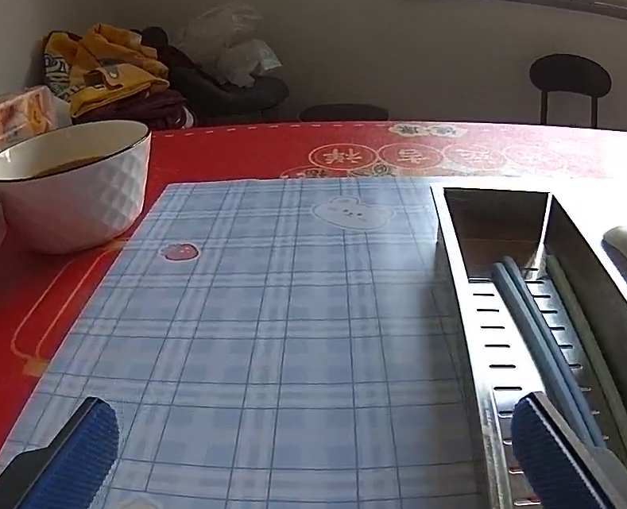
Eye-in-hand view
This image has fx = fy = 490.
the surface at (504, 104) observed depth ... 1.282 meters
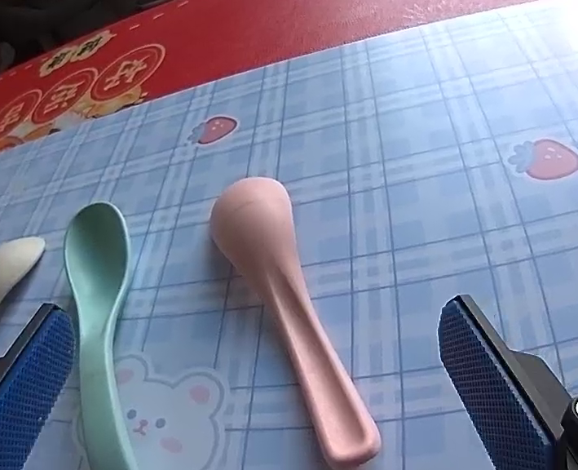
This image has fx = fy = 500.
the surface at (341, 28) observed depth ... 0.313 meters
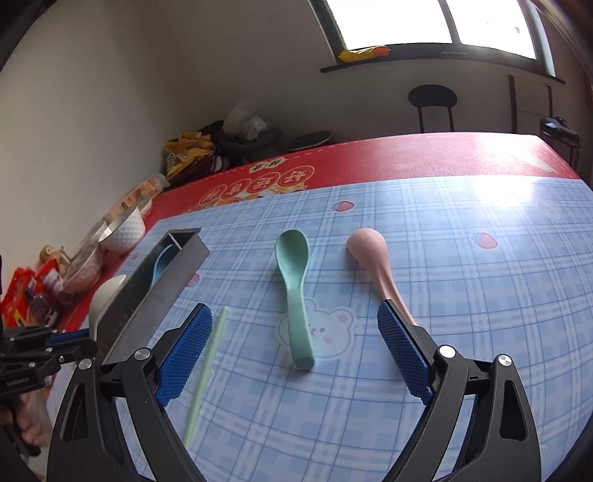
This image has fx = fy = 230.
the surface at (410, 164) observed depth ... 0.313 meters
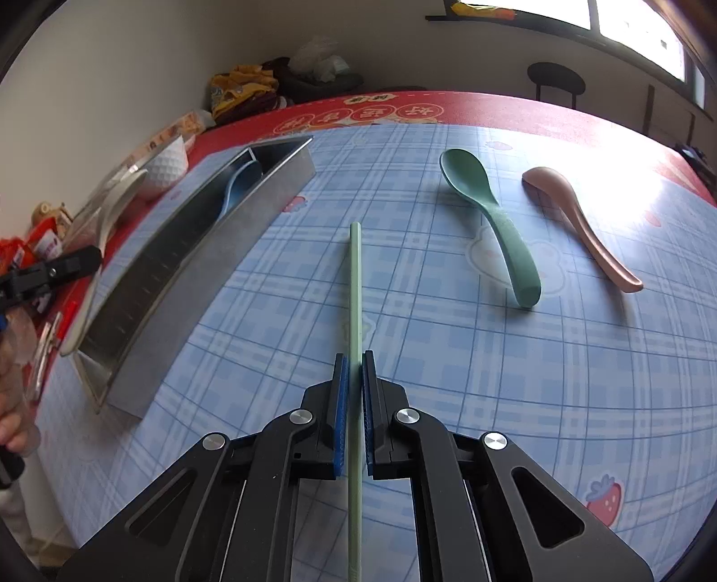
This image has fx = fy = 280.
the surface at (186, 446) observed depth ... 0.119 meters
